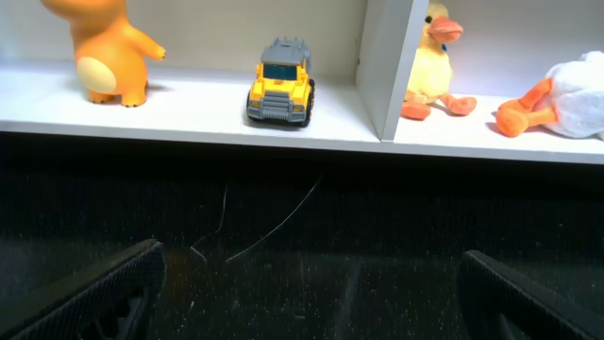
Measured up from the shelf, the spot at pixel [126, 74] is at 36 mm.
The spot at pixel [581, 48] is 68 mm above the shelf.
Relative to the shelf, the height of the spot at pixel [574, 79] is 62 mm.
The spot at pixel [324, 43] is 45 mm above the shelf.
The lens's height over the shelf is 142 mm.
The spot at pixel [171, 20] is 64 mm above the shelf.
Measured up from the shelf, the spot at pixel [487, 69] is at 34 mm.
